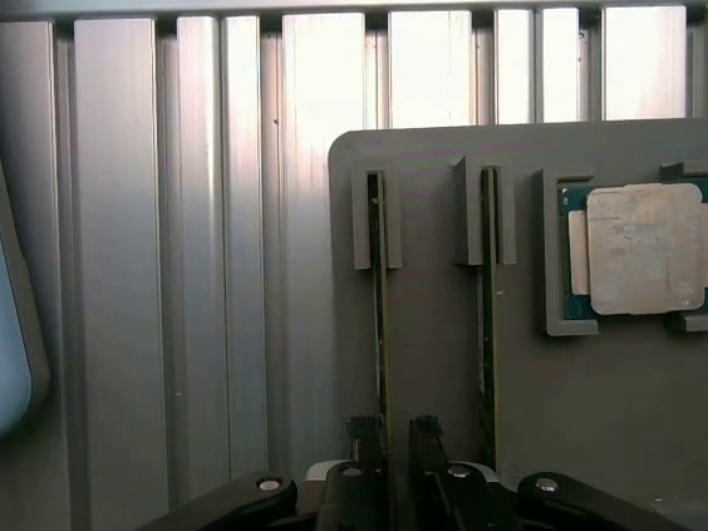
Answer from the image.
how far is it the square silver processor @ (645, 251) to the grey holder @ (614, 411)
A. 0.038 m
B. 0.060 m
B.
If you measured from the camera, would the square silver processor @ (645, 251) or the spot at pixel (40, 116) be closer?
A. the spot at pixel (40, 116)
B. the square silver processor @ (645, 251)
B.
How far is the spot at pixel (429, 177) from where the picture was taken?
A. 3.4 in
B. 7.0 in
B.
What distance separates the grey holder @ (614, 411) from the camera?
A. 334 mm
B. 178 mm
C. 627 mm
B.
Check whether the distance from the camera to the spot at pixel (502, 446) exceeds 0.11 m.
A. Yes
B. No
A.
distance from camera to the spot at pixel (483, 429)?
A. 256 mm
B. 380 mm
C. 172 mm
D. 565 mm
C.
